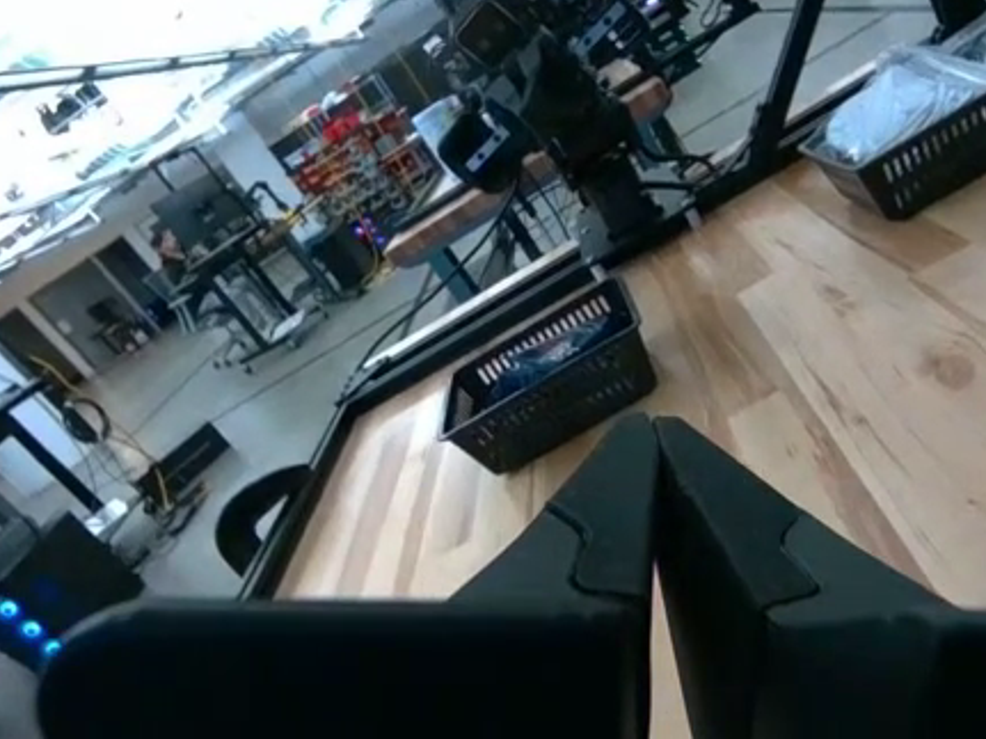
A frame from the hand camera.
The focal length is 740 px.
<question>To pick up the black basket at pixel (515, 426), how wide is it across? Use centimeters.</question>
<answer>14.1 cm</answer>
